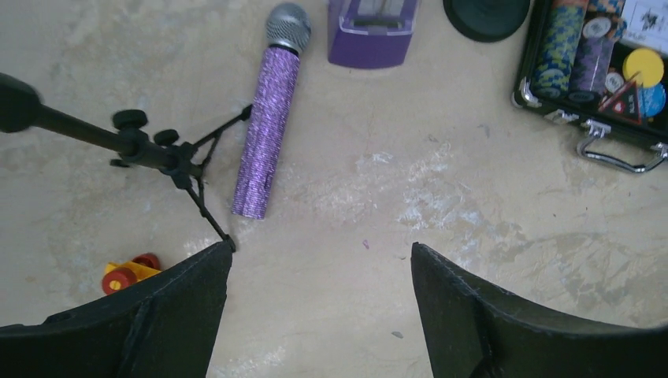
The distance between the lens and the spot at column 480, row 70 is 423 millimeters.
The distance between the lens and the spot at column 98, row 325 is 63 millimeters.
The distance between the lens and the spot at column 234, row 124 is 390 millimeters.
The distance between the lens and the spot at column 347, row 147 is 402 millimeters.
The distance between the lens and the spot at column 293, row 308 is 387 millimeters.
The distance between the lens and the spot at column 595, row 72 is 387 millimeters.
